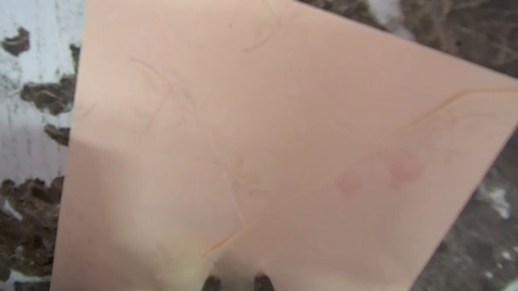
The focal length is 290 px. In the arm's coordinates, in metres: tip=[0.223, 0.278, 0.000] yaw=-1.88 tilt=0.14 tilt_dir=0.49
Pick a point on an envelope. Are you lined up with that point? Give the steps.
Envelope: pixel (288, 145)
Going straight down, the gripper lands at: (232, 270)
Gap right in the picture ≈ 0.016 m
Gap up in the picture ≈ 0.042 m
Picture right, in the arm's axes = (cos(yaw), sin(yaw)) = (cos(-1.88), sin(-1.88)) = (-0.304, -0.953)
Picture up, in the arm's axes = (-sin(yaw), cos(yaw)) = (0.953, -0.304)
Move = gap right * picture right + gap up * picture up = 0.016 * (-0.304, -0.953) + 0.042 * (0.953, -0.304) = (0.035, -0.028) m
New position = tip + move = (0.223, 0.278) + (0.035, -0.028) = (0.258, 0.250) m
Distance to move = sqrt(0.035^2 + (-0.028)^2) = 0.045 m
Lined up (within 0.02 m)? 0.045 >= 0.02, so no
